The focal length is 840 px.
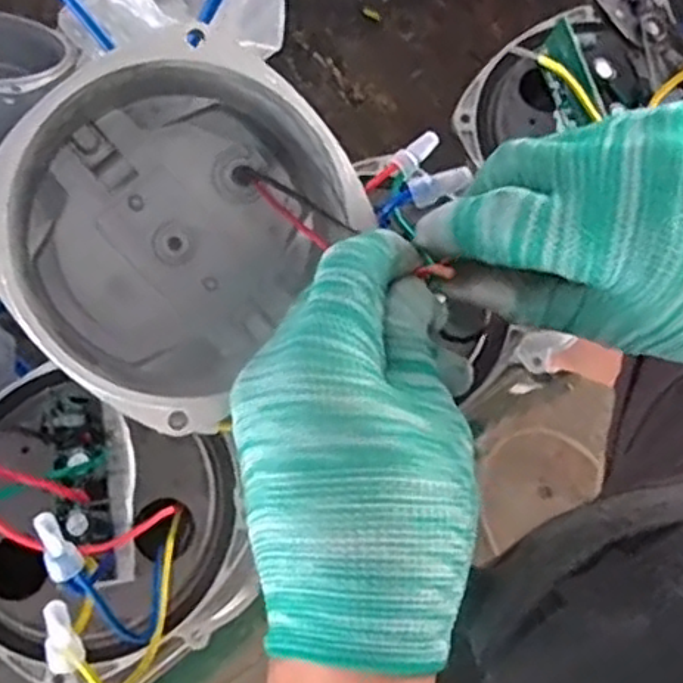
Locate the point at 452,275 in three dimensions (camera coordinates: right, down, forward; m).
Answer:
(0.041, -0.025, 0.313)

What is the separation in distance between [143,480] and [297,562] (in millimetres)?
141

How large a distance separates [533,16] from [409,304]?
52.5 cm

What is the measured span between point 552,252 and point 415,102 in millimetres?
464

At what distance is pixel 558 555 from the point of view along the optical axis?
42.2 cm

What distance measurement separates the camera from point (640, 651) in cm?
31.7

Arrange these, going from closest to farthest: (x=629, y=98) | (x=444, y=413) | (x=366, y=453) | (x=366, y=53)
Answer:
(x=366, y=453)
(x=444, y=413)
(x=629, y=98)
(x=366, y=53)

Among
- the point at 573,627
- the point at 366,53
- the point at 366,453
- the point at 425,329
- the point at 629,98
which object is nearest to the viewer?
the point at 366,453

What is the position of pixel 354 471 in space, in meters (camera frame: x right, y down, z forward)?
(0.004, 0.038, 0.250)

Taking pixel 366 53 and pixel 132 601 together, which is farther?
pixel 366 53

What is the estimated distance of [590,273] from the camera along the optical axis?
0.27m

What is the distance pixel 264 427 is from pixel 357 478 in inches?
1.34

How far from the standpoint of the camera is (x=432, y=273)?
0.32 m

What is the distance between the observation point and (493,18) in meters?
0.72

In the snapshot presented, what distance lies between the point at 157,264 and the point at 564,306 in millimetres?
180

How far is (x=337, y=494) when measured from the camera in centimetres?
25.0

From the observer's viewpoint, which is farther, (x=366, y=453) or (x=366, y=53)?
(x=366, y=53)

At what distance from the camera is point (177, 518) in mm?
373

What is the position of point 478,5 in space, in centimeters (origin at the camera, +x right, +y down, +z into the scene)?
(12.0, -29.4, 72.6)

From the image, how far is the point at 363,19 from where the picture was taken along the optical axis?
0.72 meters

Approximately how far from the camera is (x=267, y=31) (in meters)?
0.57

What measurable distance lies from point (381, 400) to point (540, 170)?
0.318 feet

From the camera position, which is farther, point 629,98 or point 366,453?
point 629,98
